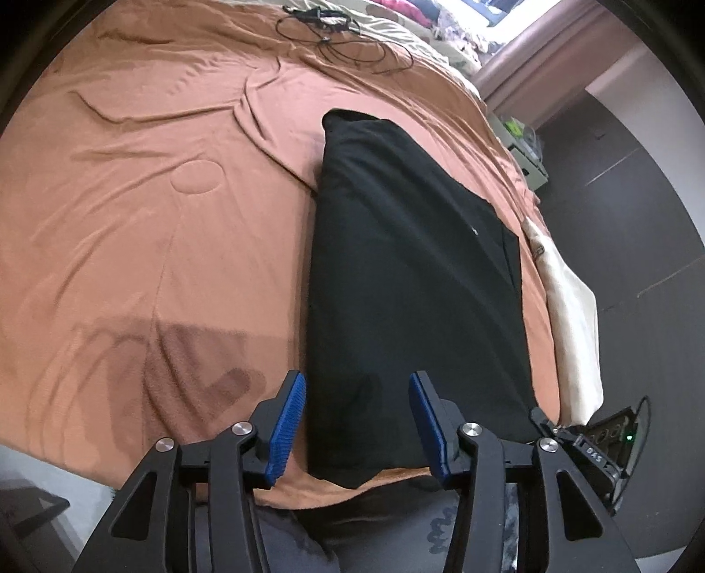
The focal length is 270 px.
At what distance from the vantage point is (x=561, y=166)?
1.20 m

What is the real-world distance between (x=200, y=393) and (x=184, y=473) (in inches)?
3.80

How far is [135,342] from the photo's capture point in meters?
0.13

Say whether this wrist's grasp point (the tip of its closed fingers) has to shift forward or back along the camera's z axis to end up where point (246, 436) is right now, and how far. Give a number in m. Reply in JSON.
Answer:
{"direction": "back", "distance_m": 0.061}

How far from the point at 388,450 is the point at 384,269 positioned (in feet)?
0.41

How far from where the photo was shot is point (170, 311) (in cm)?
14.7

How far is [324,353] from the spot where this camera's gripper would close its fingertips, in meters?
0.04

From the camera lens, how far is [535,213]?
59.4cm

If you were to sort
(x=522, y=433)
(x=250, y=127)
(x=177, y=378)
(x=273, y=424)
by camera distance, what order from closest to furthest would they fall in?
1. (x=273, y=424)
2. (x=177, y=378)
3. (x=522, y=433)
4. (x=250, y=127)

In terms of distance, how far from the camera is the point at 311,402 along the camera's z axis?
0.527ft

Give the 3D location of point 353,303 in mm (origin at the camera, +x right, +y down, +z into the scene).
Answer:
(-1, -1, 177)

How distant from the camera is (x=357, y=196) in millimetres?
208

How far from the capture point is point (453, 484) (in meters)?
0.06

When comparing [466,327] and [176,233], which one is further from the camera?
[466,327]

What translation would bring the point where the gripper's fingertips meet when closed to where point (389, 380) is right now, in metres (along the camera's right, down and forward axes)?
(0.022, 0.012, 0.034)

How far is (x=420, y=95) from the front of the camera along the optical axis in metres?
0.54

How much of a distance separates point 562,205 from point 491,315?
1.63 metres

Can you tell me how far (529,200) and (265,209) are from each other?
0.73 meters

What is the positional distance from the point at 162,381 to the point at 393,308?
0.16 metres

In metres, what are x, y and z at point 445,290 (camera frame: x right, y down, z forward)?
(0.073, -0.012, 0.211)

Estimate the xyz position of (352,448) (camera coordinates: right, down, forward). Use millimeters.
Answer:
(-2, 85, 145)

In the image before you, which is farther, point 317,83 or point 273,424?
point 317,83

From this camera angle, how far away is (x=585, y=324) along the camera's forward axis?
0.45m

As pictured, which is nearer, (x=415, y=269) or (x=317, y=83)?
(x=415, y=269)

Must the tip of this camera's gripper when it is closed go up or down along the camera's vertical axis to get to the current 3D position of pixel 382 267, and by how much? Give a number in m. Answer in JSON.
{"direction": "up", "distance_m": 0.062}

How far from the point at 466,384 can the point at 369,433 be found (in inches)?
3.65

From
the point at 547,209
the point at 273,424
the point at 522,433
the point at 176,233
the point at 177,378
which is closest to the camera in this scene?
the point at 273,424
